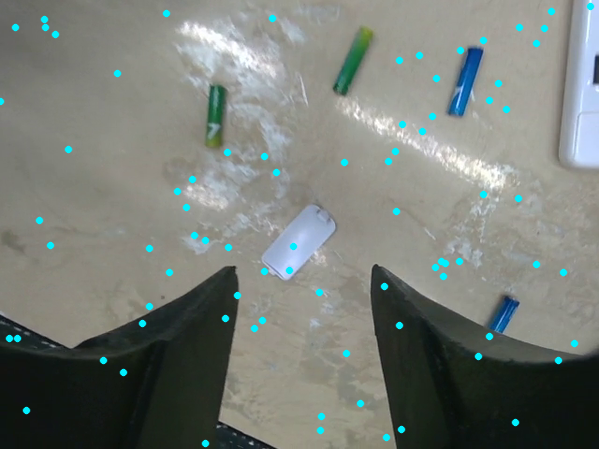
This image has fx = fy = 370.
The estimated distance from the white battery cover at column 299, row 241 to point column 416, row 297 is 17.5 cm.
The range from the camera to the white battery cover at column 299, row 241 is 27.7 cm.
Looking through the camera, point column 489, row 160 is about 25.4 cm away.
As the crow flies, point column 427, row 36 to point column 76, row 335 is 36.3 cm.
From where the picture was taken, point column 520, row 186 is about 25.5 cm away.
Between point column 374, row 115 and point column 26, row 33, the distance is 26.1 cm.
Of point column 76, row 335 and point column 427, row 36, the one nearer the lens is point column 427, row 36.
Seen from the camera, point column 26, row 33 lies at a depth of 26.7 cm.
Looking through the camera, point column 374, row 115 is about 25.5 cm away.
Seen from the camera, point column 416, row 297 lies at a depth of 10.6 cm.
